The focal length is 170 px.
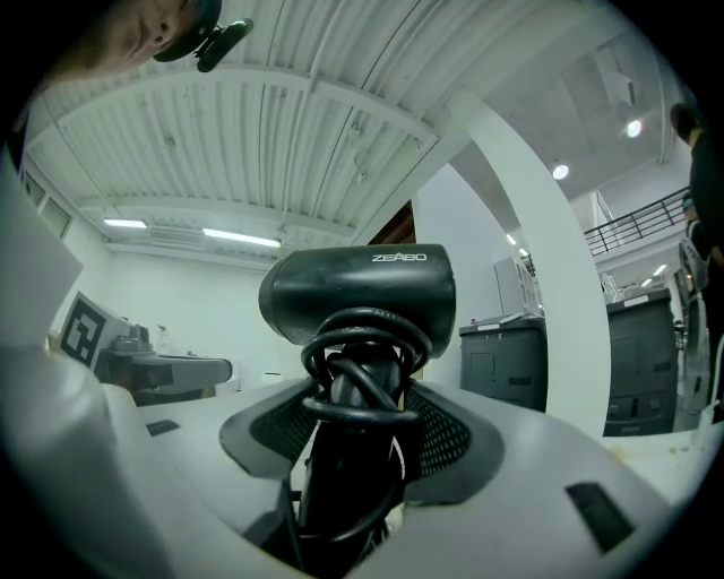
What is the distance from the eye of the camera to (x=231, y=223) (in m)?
2.096

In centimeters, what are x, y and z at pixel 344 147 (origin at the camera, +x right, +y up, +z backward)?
(-17.2, 136.3, -130.8)

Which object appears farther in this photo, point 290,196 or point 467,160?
point 467,160

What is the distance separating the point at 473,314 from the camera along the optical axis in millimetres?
1443

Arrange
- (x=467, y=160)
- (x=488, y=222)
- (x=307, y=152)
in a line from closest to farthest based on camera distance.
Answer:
(x=307, y=152) → (x=488, y=222) → (x=467, y=160)

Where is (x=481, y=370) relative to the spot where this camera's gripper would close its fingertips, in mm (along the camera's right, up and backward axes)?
(705, -401, -736)

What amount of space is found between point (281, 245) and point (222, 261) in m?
1.410

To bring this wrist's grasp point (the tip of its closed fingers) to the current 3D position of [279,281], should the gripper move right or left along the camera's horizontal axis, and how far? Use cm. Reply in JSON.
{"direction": "left", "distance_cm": 4.6}

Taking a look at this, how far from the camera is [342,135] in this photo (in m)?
1.179

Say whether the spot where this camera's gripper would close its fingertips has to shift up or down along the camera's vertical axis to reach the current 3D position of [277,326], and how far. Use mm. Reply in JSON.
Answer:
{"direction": "up", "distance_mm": 31}

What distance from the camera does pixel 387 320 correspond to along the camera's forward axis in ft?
0.266

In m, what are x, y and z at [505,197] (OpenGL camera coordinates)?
(3.935, 2.667, -3.555)

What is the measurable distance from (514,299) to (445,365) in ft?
4.530

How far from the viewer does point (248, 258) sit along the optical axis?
9.586 ft

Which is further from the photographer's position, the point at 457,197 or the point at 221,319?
the point at 221,319

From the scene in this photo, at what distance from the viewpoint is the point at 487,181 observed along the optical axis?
330.7cm

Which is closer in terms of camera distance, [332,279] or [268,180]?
[332,279]

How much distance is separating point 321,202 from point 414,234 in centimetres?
129.1

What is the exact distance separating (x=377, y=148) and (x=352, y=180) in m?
0.454

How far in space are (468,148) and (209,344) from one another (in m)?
6.433

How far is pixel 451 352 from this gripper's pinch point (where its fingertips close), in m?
1.361

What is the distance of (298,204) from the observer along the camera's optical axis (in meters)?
1.993

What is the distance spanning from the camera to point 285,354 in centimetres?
290.5

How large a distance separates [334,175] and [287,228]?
2.883ft

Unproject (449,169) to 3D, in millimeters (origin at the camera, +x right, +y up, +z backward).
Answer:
(1390, 1999, -2216)

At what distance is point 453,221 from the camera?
169.8cm

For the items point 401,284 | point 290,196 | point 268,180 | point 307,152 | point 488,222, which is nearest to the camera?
point 401,284
